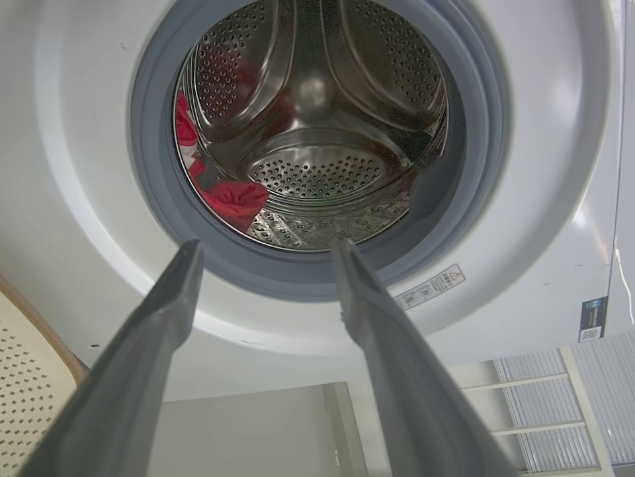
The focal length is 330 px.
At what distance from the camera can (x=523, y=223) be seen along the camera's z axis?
1.086ft

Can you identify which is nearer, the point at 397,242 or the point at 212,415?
the point at 397,242

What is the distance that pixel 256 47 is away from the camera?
1.913ft

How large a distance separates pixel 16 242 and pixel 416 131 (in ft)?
2.206

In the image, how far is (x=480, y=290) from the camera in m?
0.372

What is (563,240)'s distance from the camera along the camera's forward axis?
1.063 ft

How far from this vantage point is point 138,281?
0.375m

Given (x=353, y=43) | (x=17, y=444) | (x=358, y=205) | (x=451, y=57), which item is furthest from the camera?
(x=358, y=205)

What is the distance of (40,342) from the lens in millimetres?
330

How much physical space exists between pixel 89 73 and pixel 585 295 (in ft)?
1.720

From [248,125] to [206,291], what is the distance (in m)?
0.397

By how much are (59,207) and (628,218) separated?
55.1 cm

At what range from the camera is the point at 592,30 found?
236 mm

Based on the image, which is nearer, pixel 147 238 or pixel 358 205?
pixel 147 238

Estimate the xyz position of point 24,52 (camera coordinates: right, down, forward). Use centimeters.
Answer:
(-24.3, -15.6, 23.0)

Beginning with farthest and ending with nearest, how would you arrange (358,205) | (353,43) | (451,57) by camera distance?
(358,205) → (353,43) → (451,57)

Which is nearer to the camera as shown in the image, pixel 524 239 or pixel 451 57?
pixel 451 57

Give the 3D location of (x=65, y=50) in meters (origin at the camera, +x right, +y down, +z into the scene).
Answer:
(-0.217, -0.163, 0.246)

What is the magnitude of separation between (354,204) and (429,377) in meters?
0.709

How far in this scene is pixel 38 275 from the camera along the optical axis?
37.2 centimetres

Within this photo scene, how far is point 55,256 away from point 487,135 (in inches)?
18.60

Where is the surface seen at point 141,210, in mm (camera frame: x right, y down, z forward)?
(-194, -31, 337)

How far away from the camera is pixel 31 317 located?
12.56 inches
